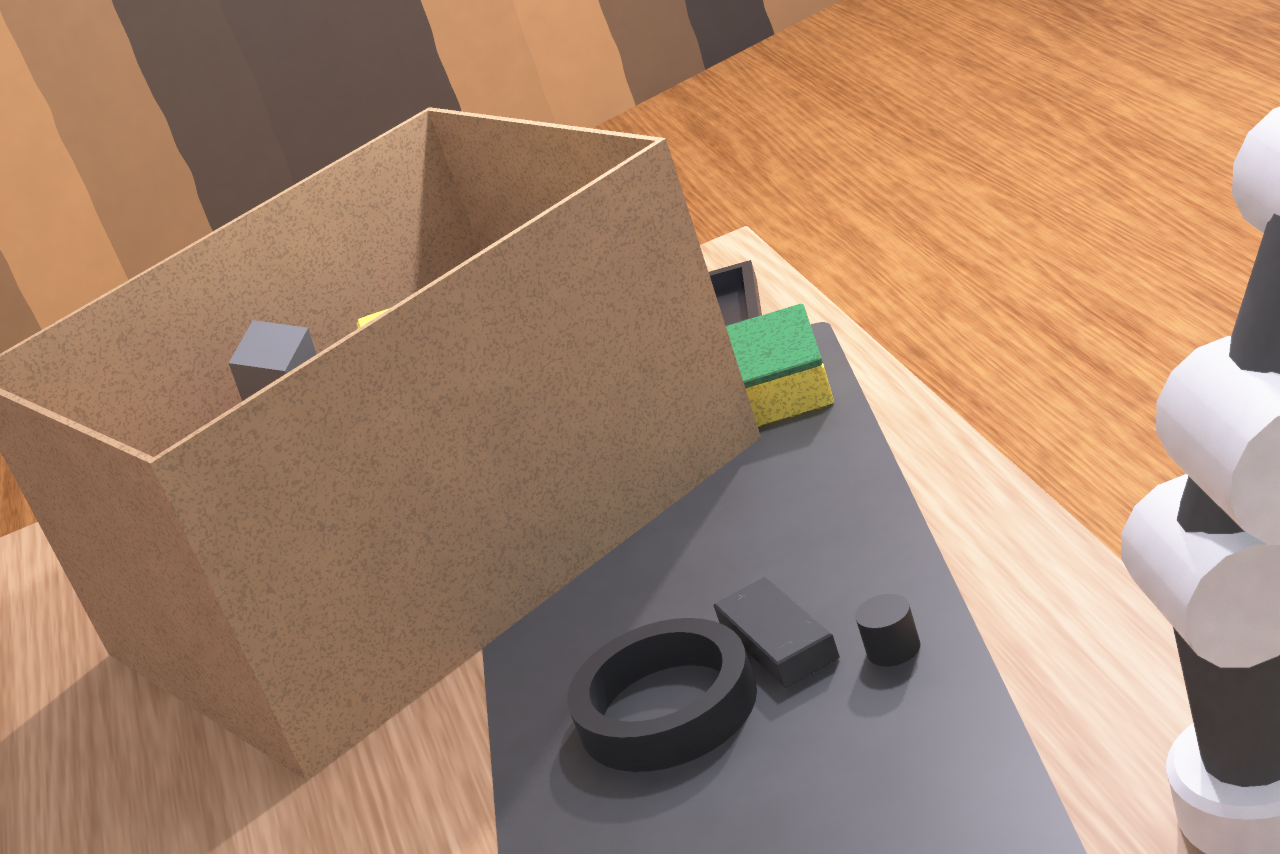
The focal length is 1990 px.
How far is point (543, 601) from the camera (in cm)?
122.9
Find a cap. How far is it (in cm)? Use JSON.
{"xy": [888, 630], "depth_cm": 105.7}
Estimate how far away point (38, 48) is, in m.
3.48
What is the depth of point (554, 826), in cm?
103.9
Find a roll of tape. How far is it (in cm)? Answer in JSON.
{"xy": [677, 727], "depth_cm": 104.1}
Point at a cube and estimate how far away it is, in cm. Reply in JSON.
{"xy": [268, 355], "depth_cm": 128.5}
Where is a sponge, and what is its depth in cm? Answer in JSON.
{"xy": [780, 364], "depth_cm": 132.1}
